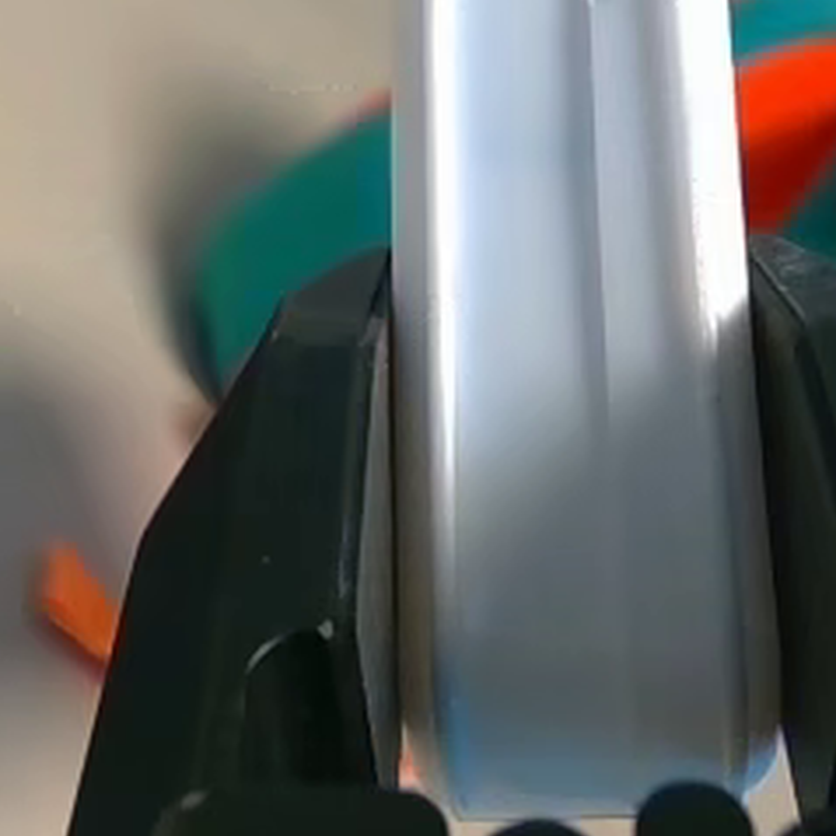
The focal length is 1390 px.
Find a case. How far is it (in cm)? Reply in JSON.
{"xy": [575, 379], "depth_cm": 10.9}
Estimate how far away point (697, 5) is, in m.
0.119
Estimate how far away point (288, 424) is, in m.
0.097
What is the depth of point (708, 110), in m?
0.116
